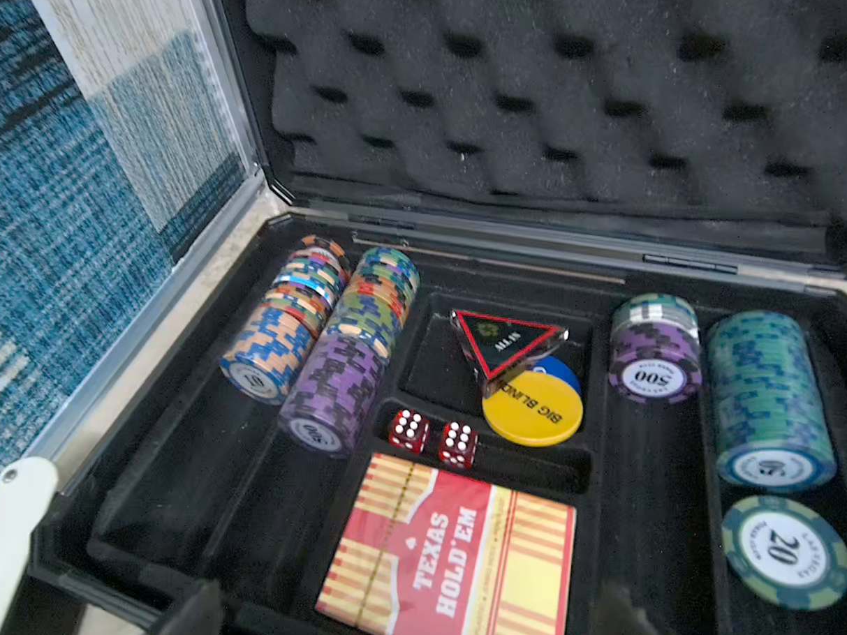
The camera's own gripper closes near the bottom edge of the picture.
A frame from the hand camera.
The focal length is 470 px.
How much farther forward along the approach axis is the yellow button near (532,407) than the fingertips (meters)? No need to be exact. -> It's 0.12 m.
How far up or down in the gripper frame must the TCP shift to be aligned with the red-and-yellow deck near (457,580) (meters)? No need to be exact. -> The up/down move of the end effector in its own frame that lines it up with the red-and-yellow deck near (457,580) is 0.07 m down.
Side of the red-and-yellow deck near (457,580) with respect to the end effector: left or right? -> From what I can see, right.
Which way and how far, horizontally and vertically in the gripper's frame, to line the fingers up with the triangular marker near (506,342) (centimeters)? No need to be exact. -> The alignment correction needed for the triangular marker near (506,342) in the gripper frame is 5 cm right and 3 cm down.
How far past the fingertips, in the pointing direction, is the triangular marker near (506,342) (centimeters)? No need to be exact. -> About 16 cm along the axis.
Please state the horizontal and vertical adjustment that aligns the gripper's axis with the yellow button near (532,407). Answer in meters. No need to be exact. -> To center the yellow button near (532,407) on the tool axis, the gripper moves 0.06 m right and 0.04 m down.
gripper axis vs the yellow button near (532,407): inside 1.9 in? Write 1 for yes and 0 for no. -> 0
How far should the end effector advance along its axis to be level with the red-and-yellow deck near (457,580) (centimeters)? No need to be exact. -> Roughly 6 cm ahead of the tips.
